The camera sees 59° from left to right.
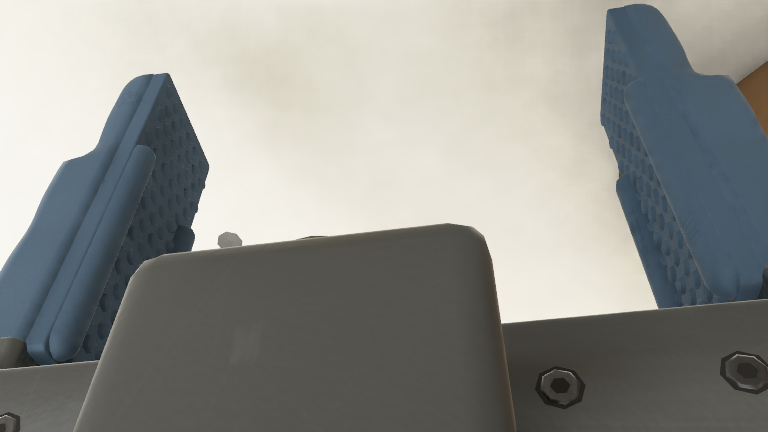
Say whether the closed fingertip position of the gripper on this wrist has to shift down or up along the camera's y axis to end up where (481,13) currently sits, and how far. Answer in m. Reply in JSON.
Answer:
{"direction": "up", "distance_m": 0.024}

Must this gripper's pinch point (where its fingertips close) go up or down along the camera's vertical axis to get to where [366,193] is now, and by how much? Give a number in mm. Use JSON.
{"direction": "down", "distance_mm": 21}

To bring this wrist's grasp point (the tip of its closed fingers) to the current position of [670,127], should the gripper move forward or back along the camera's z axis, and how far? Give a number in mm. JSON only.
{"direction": "back", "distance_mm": 46}

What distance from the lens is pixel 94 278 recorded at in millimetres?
108

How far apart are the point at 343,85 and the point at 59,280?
102mm

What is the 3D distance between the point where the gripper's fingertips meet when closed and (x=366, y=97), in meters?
0.037

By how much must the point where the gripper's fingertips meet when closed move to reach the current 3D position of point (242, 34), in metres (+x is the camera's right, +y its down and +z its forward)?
(-0.038, -0.020, 0.023)

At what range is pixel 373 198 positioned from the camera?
21.7cm

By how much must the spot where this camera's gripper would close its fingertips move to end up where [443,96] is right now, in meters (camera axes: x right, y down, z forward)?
(0.015, -0.006, 0.035)

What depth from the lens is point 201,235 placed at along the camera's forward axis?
0.752 ft

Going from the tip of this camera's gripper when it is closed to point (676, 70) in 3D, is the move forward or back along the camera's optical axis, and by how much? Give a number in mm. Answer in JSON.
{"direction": "back", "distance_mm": 36}

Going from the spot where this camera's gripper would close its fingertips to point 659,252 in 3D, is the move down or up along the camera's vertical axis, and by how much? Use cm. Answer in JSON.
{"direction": "down", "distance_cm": 3.4}

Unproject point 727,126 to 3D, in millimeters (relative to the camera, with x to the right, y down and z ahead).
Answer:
(54, -14, 107)

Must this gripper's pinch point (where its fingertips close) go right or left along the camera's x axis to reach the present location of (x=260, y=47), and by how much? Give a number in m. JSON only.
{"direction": "left", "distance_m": 0.034}

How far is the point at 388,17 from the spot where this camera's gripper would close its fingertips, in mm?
30

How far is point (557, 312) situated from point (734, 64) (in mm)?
110

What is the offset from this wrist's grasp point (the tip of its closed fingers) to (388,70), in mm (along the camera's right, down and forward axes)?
(0, -12, 30)

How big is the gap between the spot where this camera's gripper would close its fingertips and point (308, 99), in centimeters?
4.3

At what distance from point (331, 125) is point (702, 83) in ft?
0.354

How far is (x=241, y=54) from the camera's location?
0.182m
